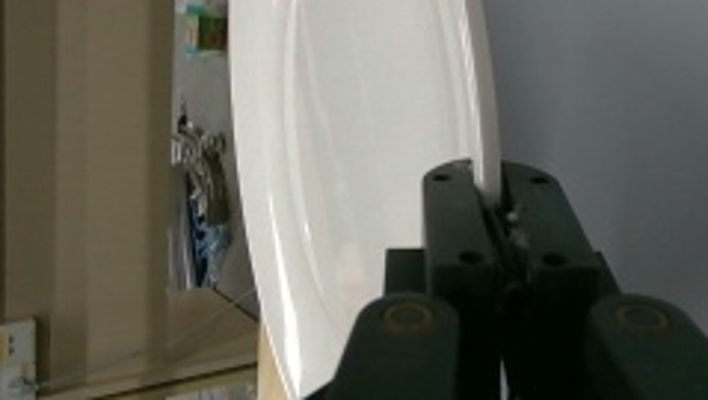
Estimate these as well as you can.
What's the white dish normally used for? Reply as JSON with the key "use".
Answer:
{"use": "serving or holding food"}
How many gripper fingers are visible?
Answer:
Two fingers
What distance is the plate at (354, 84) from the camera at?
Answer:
20 cm
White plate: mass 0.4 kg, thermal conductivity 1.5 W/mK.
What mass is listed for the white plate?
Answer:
The white plate's mass is listed as 0.4 kg.
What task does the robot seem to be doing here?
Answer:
It seems to be gripping a white plate by its rim to hold or move it.
